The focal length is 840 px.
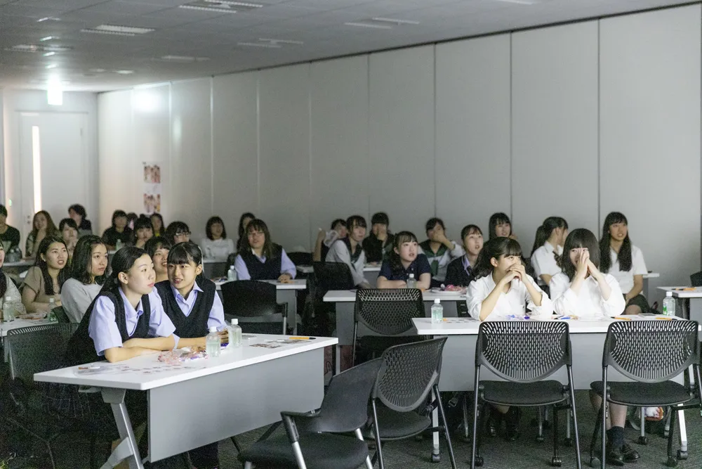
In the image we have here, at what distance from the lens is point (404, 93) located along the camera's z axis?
37.2 ft

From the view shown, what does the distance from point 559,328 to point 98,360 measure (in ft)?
8.34

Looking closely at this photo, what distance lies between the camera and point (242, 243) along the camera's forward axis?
8711 mm

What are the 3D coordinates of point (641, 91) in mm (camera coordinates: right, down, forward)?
(3170, -1556, 9125)

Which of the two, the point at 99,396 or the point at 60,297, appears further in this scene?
the point at 60,297

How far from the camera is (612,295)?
5746 mm

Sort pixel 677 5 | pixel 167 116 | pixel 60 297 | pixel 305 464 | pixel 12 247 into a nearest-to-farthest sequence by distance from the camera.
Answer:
pixel 305 464, pixel 60 297, pixel 677 5, pixel 12 247, pixel 167 116

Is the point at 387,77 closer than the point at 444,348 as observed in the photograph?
No

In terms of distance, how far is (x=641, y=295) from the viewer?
7.77 meters

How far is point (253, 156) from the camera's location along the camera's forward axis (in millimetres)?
13555

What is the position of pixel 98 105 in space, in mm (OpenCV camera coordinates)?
(-5022, -2556, 16625)

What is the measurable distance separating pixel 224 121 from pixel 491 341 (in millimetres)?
9963

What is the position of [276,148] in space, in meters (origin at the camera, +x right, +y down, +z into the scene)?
(-1.17, -1.35, 13.17)

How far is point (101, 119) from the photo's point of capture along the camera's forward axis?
16.6 metres

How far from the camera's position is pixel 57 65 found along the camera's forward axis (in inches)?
507

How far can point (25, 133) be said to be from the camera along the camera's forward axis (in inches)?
626

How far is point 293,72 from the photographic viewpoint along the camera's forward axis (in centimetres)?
1283

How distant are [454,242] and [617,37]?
9.48 ft

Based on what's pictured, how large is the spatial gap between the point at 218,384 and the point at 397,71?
7.94 meters

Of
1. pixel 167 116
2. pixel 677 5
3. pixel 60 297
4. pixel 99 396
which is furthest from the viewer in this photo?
pixel 167 116

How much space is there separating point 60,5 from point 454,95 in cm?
490

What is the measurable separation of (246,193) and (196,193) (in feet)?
4.40
